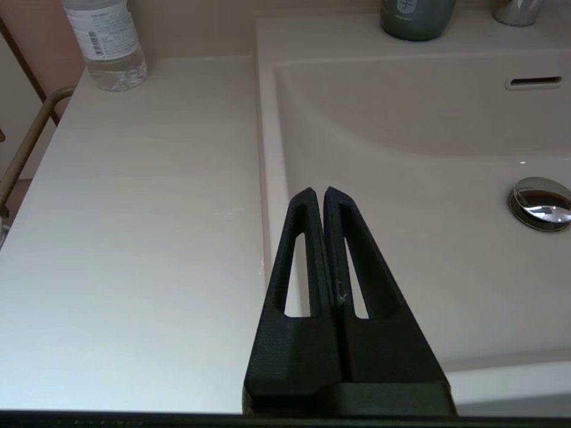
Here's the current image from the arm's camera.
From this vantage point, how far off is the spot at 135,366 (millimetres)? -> 259 mm
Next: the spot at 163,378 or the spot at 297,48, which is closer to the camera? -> The spot at 163,378
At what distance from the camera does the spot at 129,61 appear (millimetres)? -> 450 mm
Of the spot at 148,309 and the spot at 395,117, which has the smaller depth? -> The spot at 148,309
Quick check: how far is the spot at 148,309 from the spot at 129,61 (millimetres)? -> 309 mm
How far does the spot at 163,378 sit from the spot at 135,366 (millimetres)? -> 22 mm
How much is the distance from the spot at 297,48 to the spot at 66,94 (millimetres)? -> 310 mm
